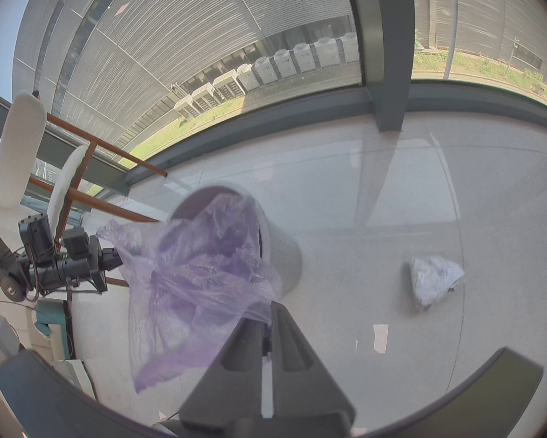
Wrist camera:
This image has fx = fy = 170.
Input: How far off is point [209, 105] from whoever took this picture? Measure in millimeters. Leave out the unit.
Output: 550
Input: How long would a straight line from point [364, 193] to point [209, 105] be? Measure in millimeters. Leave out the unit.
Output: 606
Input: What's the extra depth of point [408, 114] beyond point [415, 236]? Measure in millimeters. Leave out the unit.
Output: 70
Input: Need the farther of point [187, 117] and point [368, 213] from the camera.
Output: point [187, 117]
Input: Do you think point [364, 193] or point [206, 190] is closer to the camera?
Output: point [206, 190]
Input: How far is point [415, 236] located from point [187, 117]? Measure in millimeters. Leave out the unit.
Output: 860
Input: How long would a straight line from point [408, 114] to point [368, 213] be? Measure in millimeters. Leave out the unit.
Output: 351
